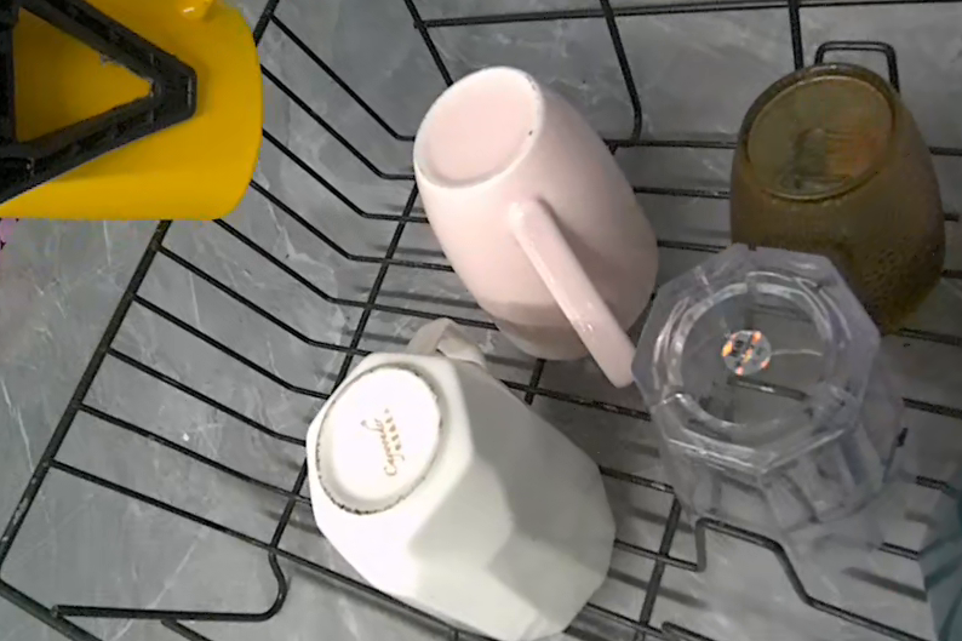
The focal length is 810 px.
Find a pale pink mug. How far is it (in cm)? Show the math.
Pixel: (539, 225)
Opposite edges: (461, 281), (628, 181)
Size in pixels = sqrt((628 - 461)^2 + (281 - 181)^2) = 195 px
True size: about 7.4 cm
Distance from the camera = focal length * true size / size in pixels = 810 * 7.4 / 195 = 30.7 cm
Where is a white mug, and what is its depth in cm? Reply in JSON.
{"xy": [458, 503], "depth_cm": 24.1}
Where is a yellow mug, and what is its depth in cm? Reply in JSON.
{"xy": [184, 170], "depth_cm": 28.2}
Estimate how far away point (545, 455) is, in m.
0.285
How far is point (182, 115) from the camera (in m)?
0.264
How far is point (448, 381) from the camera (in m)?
0.251
